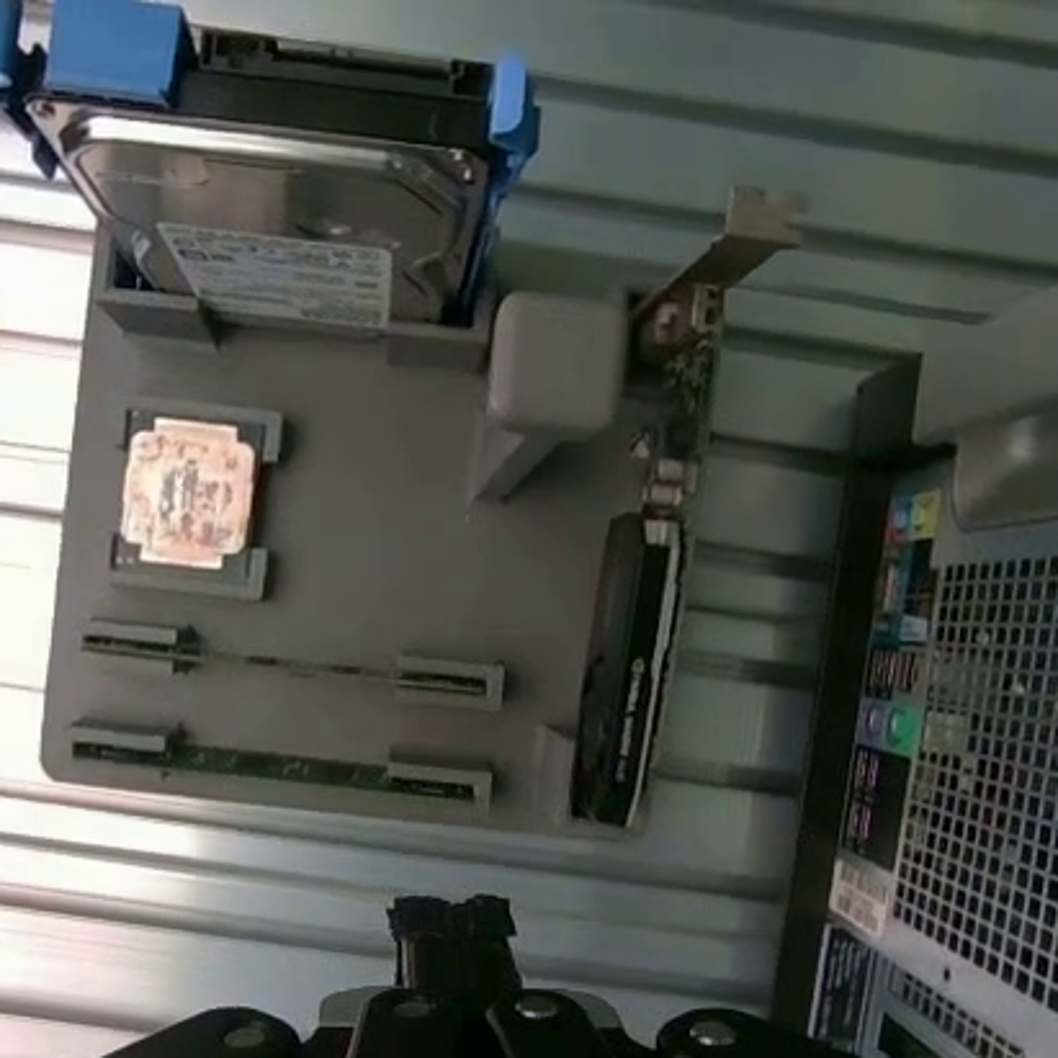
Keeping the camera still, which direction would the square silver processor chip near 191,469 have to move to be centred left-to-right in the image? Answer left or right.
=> right
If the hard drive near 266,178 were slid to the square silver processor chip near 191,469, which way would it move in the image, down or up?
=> down
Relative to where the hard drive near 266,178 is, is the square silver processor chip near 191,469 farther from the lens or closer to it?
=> farther
